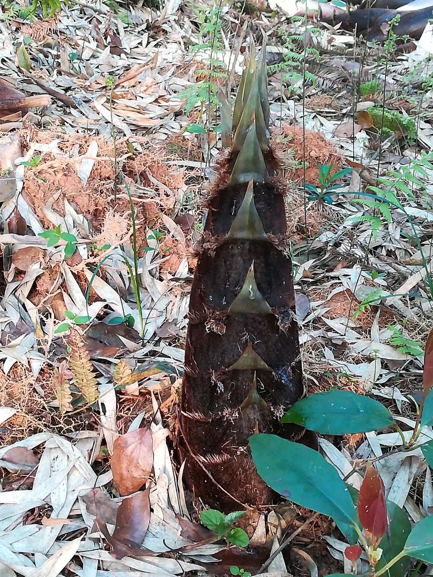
<question>Which is closer to the camera if you compare the green broad leaf located at 339,414 and the dried fern frond located at 82,368? Return JSON.</question>
<answer>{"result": "green broad leaf"}</answer>
<question>What's the depth of the red young leaf located at 372,505 in this frame? Answer in millimeters. Return JSON.</question>
<answer>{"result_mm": 564}</answer>
<question>Quick one: depth of point 99,342? Answer in millimeters. Return JSON.</question>
<answer>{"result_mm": 943}</answer>
<question>point 339,326 or point 211,245 nearer to camera
Return JSON.</question>
<answer>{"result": "point 211,245"}</answer>
